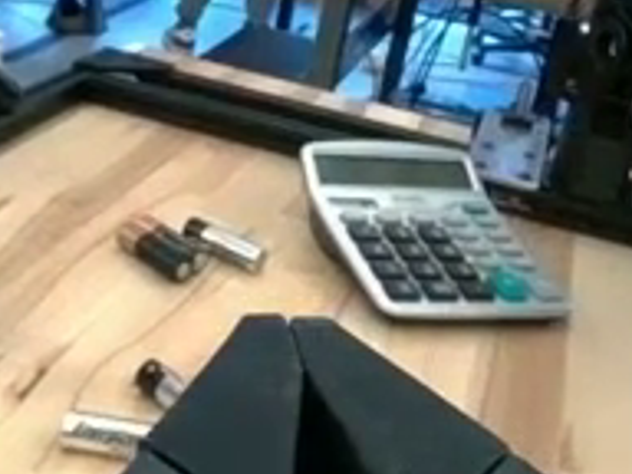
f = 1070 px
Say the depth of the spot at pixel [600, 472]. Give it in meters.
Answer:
Approx. 0.472 meters.
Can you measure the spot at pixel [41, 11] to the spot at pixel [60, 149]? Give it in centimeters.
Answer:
Approx. 383.0 centimeters.
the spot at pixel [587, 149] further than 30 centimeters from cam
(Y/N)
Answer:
Y.
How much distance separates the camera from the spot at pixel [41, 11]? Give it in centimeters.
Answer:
Approx. 430.0 centimeters.
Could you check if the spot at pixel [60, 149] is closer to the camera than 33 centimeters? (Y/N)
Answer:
N.
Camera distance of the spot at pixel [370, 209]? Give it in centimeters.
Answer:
Approx. 63.5 centimeters.
